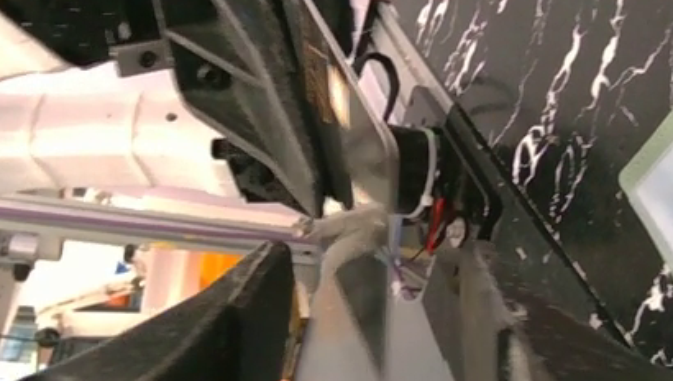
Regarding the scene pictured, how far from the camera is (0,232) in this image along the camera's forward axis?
100.2 cm

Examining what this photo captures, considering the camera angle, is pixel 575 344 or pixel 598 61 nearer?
pixel 575 344

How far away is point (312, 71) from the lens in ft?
0.58

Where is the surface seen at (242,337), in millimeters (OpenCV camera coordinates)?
(-12, 20, 98)

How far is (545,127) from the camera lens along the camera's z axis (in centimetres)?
36.5

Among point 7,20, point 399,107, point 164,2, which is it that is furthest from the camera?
point 399,107

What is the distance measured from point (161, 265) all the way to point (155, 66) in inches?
40.59

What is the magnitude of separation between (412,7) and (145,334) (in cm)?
57.8

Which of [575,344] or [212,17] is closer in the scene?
[575,344]

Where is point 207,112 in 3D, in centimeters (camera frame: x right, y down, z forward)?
(-3.8, -2.3, 21.6)

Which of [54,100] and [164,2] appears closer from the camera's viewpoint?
[164,2]

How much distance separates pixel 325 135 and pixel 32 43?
222 millimetres

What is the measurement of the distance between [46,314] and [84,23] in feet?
4.40

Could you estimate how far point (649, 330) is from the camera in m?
0.26

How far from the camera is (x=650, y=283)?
0.27m

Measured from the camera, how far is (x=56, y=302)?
154.1 cm

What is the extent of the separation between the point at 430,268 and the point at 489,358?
0.41m

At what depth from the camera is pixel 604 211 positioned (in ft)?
0.99

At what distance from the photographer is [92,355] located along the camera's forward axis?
90mm

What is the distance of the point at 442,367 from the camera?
45.3 centimetres

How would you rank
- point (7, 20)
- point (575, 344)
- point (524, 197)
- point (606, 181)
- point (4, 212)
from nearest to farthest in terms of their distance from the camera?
point (575, 344), point (606, 181), point (7, 20), point (524, 197), point (4, 212)

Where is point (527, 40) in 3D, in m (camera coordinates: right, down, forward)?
(0.111, -0.087, 0.400)

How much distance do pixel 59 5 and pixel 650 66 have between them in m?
0.25
